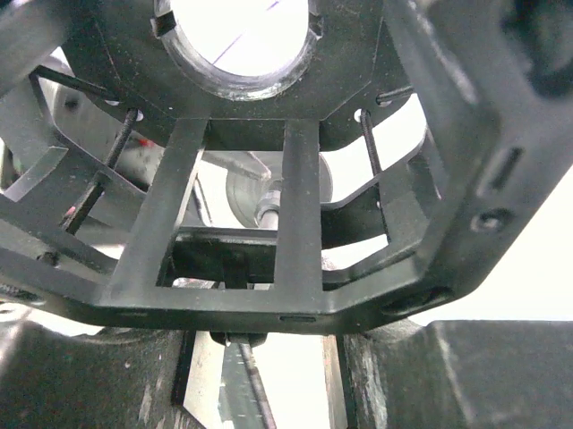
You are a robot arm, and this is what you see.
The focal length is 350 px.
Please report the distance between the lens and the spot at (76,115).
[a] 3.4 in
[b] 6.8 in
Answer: b
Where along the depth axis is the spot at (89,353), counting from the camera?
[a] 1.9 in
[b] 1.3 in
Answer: b
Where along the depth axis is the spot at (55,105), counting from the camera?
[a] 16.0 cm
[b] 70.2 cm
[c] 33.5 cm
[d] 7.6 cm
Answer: a
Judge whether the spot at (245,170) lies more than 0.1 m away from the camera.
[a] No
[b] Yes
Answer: b
